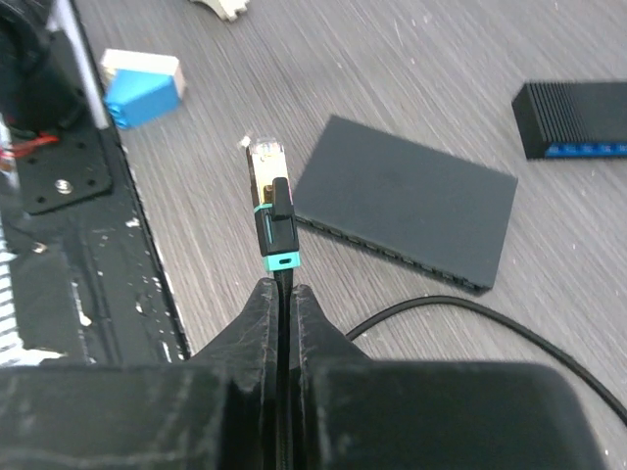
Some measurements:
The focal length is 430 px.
What is the distance between the camera and pixel (139,222)? Report lengths in cm.
33.0
What distance is there between pixel (139,222) and pixel (76,310)? Report lengths in cm.
8.0
Give the depth of pixel (470,286) relative to the camera. Report lengths in cm.
31.4
If I'm looking through this camera, how far away is pixel (322,224)? Report lengths in cm.
31.3
Nearer to camera: pixel (19,124), or pixel (442,101)?
pixel (19,124)
Does pixel (362,251) sit beyond the 20 cm mark from the camera? Answer yes or no.
Yes.
